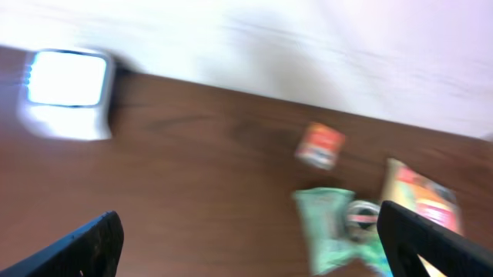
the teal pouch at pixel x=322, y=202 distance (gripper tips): 323 millimeters.
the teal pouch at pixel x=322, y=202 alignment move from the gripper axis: 120 millimeters to the right; 182 millimeters down.
